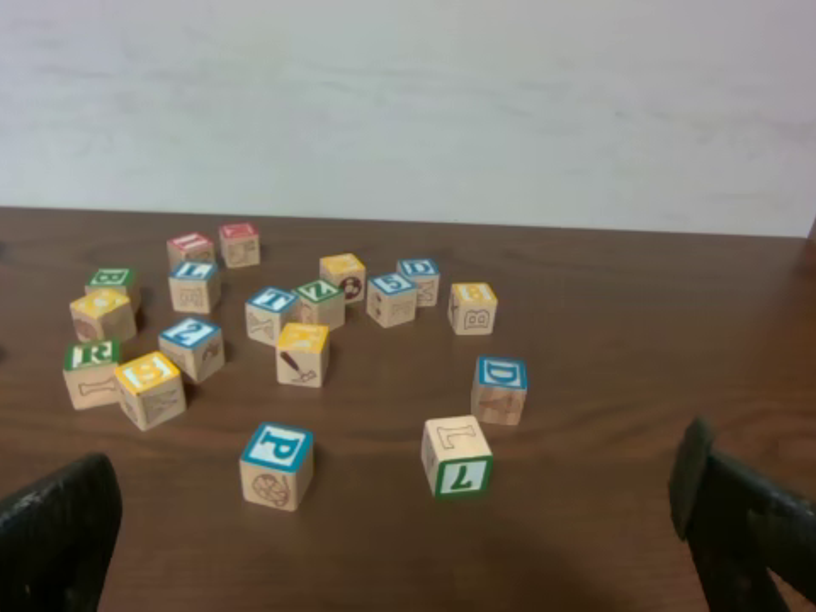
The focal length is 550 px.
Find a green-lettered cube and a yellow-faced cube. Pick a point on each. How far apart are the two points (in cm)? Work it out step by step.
Green-lettered cube: pixel (456, 456), depth: about 28.5 cm
Yellow-faced cube: pixel (305, 339), depth: about 36.3 cm
Difference in the image plane: about 10.6 cm
Depth difference = 36.3 - 28.5 = 7.8 cm
Distance = sqrt(difference in the image plane^2 + depth difference^2) = sqrt(10.6^2 + 7.8^2) = 13.2 cm
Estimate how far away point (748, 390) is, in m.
0.398
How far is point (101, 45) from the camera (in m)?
0.520
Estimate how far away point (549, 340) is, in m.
0.439
